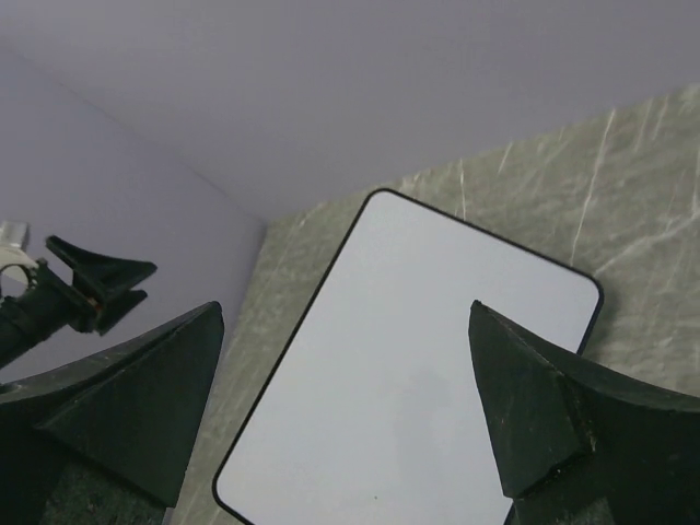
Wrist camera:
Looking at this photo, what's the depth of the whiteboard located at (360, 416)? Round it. 49 cm
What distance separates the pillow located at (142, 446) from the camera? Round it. There isn't a pillow in this view.
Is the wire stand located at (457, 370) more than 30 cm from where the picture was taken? I can't tell, because I don't see any wire stand.
